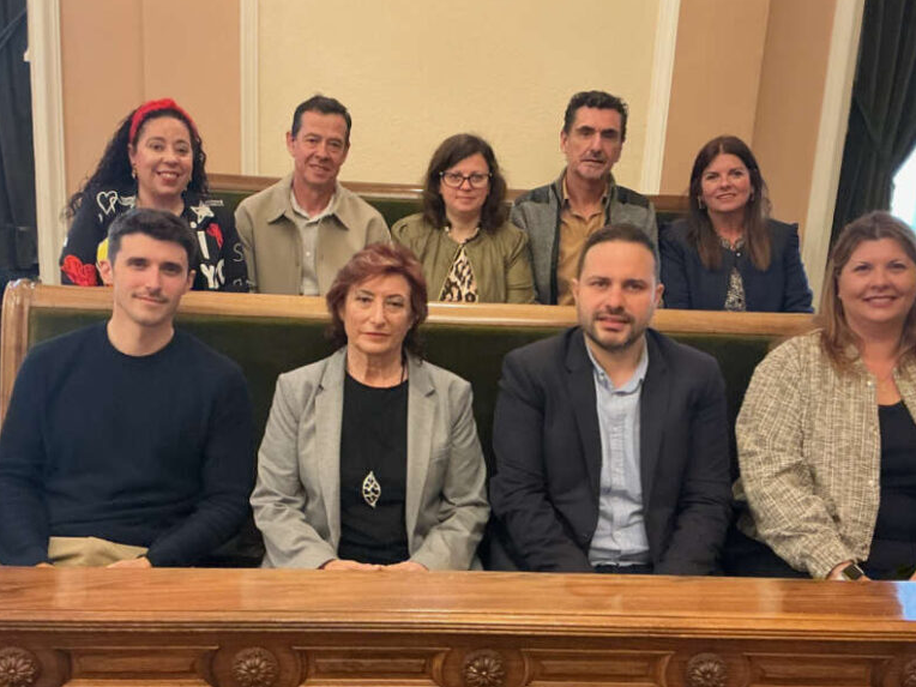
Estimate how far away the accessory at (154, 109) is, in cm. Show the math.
Opposite edges: (128, 133), (197, 127)
Actual span ≈ 18.2 cm
Apparent span = √((197 - 128)² + (133 - 127)²) = 69 px
Focal length ≈ 990 px
Depth = focal length × actual span / apparent span = 990 × 18.2 / 69 = 261.1 cm
